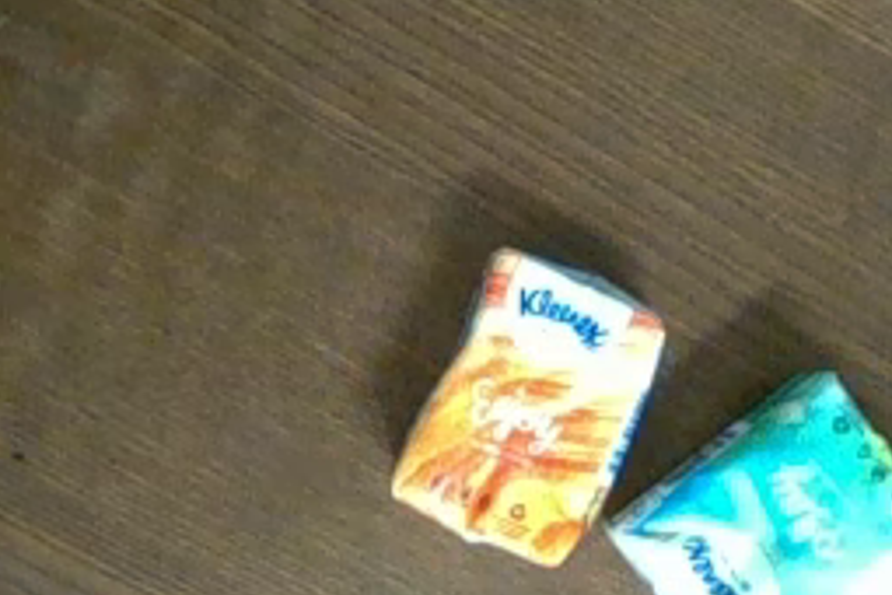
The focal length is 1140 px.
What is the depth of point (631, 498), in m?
0.339
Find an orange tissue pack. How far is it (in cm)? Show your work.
Location: (519, 439)
Edges: (473, 538), (596, 278)
Apparent size = sqrt((596 - 473)^2 + (538 - 278)^2) = 288 px
Physical size: about 7.9 cm
Distance = focal length * physical size / apparent size = 1140 * 7.9 / 288 = 31.3 cm
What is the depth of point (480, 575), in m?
0.336
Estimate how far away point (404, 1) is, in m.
0.339
